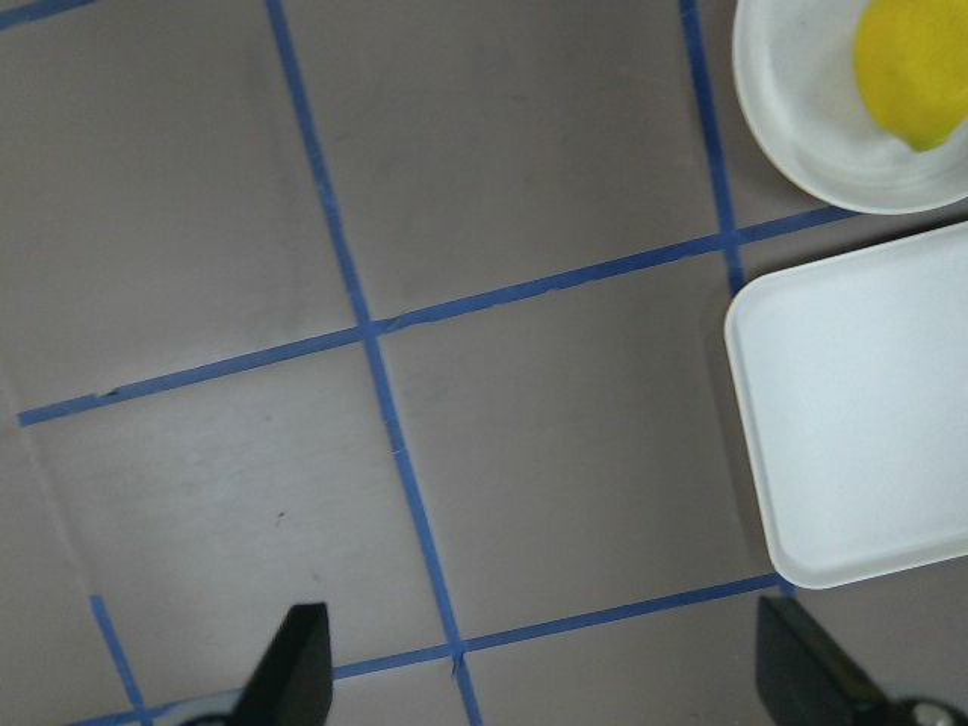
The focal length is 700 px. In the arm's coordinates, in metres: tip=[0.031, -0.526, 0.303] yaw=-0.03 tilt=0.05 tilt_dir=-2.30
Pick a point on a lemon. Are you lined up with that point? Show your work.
Lemon: pixel (912, 41)
Going straight down, the gripper lands at: (521, 380)
Error right in the picture ≈ 0.205 m
Error up in the picture ≈ 0.185 m
Picture right, in the arm's axes = (cos(yaw), sin(yaw)) = (cos(-0.03), sin(-0.03)) = (1.000, -0.030)
Picture up, in the arm's axes = (-sin(yaw), cos(yaw)) = (0.030, 1.000)
Move = error right × picture right + error up × picture up = 0.205 × (1.000, -0.030) + 0.185 × (0.030, 1.000) = (0.211, 0.179) m
Goal = tip + move = (0.031, -0.526) + (0.211, 0.179) = (0.242, -0.347) m
Distance to move = √(0.211² + 0.179²) = 0.277 m
Lined up (within 0.02 m)? 0.277 ≥ 0.02, so no
